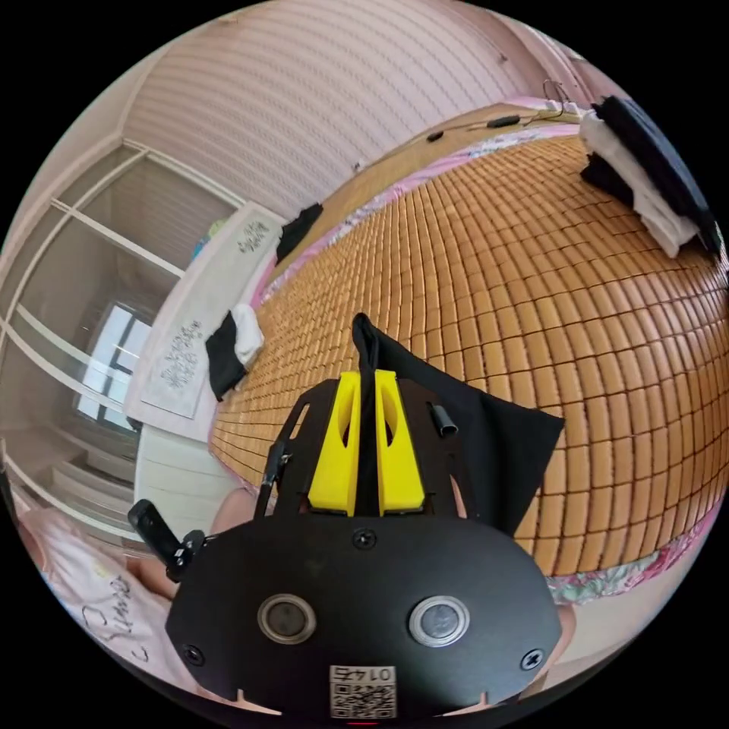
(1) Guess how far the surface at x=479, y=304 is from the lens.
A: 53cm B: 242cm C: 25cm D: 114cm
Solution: C
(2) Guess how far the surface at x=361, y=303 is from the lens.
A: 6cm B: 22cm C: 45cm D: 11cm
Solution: C
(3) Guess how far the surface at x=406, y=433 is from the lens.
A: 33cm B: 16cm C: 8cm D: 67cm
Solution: C
